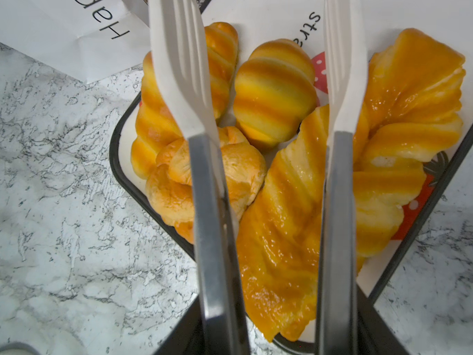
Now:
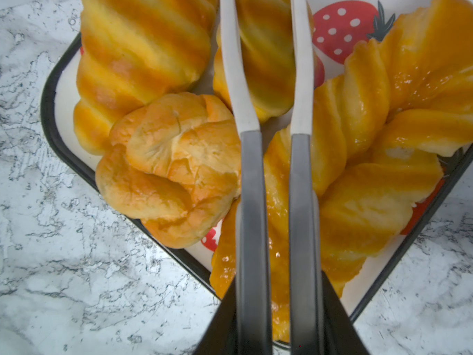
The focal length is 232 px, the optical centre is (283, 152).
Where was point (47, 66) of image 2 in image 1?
[116, 118]
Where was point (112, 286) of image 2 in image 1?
[148, 293]
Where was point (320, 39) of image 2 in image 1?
[316, 79]
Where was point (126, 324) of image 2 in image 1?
[157, 329]
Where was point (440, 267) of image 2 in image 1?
[446, 277]
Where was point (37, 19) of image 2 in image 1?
[113, 86]
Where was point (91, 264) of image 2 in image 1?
[133, 272]
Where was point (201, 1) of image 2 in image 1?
[222, 61]
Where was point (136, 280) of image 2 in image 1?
[167, 288]
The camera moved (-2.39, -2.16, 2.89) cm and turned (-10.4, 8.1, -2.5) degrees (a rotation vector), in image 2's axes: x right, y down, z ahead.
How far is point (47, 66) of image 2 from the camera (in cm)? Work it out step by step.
In image 1: (116, 118)
Lens distortion: small, but non-square pixels can throw off triangulation
Depth by eye ≈ 18.5 cm
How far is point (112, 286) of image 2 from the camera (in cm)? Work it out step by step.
In image 1: (148, 293)
Lens distortion: small, but non-square pixels can throw off triangulation
Depth by eye ≈ 17.8 cm
